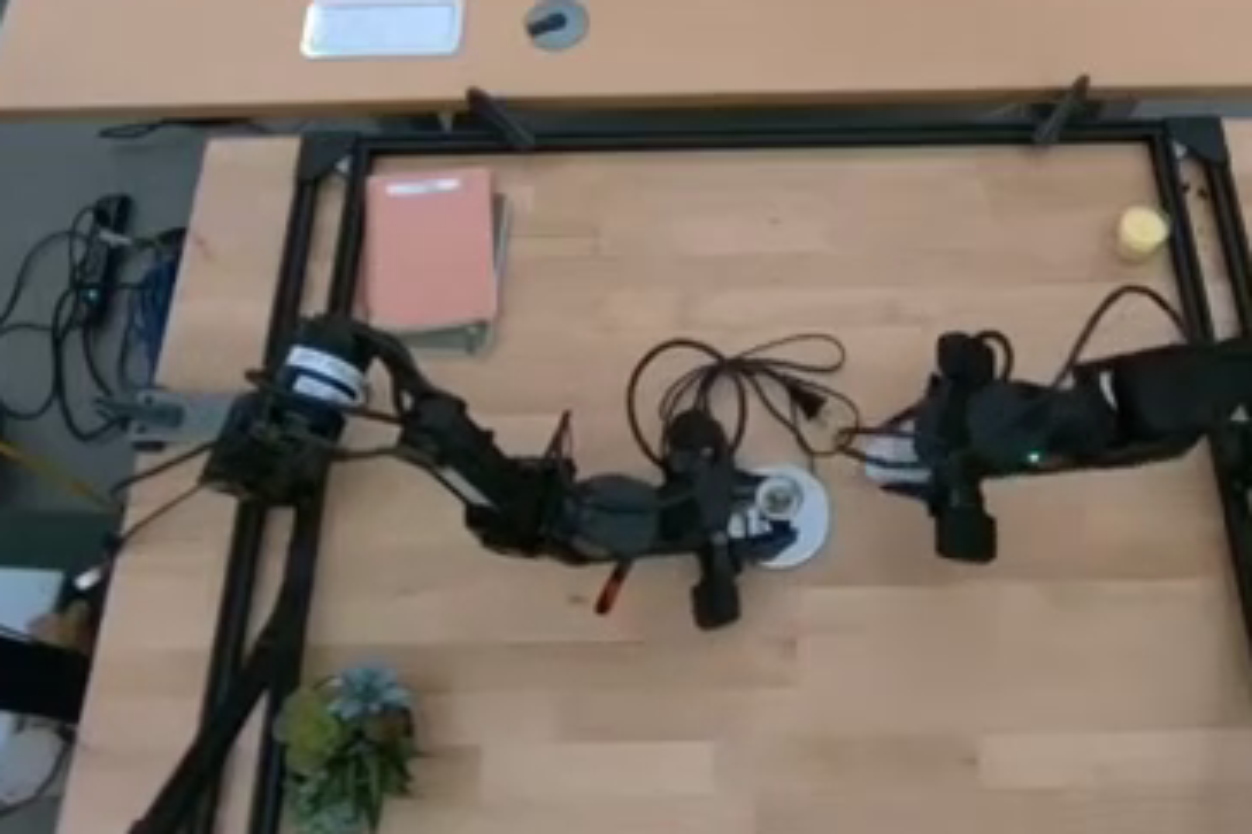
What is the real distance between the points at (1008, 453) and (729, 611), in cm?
28.5
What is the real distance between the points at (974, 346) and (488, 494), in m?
0.412
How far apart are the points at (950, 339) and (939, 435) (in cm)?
11.1
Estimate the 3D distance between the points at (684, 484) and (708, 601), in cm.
10.2
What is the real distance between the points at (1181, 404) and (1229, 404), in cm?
3.6
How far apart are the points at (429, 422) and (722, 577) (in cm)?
30.3
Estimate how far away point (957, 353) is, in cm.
91.7
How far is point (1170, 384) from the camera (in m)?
0.784
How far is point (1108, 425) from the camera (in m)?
0.791
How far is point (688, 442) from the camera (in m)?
0.967
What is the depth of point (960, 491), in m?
0.905
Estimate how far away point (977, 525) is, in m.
0.881
